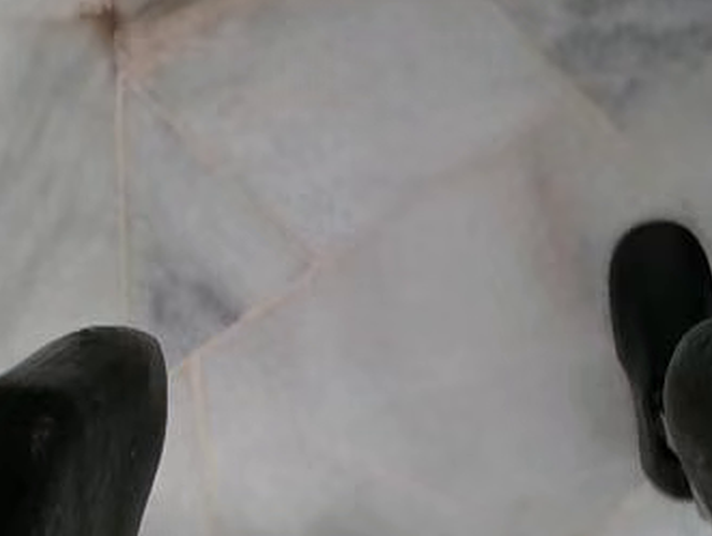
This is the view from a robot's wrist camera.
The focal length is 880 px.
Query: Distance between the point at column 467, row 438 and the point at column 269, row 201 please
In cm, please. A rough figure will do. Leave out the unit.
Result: 24
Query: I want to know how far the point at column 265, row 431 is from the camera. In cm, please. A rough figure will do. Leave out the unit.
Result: 70
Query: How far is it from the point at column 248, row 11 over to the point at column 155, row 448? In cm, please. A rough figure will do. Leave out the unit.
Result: 64
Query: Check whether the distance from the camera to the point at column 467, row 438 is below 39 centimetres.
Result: no
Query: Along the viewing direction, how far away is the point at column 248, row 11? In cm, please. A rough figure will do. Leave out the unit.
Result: 70
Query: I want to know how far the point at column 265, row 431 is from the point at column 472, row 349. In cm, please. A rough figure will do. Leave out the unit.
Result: 18
